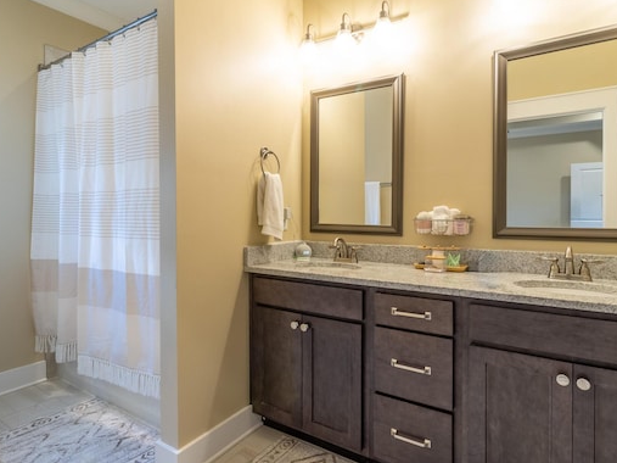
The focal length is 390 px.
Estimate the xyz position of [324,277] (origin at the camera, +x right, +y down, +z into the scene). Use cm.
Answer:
(7, 21, 176)

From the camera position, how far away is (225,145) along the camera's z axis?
1.85 meters

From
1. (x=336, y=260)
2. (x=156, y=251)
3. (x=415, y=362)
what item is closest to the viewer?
(x=415, y=362)

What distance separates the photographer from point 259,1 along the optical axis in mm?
2077

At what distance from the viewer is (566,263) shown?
1.69 m

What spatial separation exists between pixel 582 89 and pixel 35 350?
3372 mm

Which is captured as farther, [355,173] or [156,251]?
[355,173]

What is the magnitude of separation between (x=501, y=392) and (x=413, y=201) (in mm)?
1039

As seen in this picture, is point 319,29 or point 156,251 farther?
point 319,29

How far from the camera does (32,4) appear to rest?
2484mm

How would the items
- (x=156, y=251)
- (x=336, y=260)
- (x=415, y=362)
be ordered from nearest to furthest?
(x=415, y=362) → (x=156, y=251) → (x=336, y=260)

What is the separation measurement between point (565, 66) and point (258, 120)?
1415 millimetres

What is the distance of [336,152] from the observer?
2351 millimetres

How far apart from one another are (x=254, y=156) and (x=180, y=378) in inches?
44.3

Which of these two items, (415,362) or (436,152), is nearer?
(415,362)

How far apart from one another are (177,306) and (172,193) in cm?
48

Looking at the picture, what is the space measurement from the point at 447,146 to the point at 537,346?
3.49 feet

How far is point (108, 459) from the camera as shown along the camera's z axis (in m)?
1.76

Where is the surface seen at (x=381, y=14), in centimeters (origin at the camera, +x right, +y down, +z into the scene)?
(38, -113, 210)

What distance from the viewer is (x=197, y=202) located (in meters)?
1.71

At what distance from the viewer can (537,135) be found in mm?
1813

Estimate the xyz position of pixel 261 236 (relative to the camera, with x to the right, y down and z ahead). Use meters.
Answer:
(-0.26, 0.03, 2.11)

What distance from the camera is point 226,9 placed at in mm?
1861
